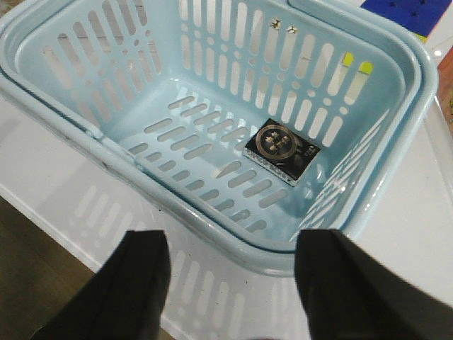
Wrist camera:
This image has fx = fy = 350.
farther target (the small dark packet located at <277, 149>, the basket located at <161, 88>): the basket
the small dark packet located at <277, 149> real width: 0.071 meters
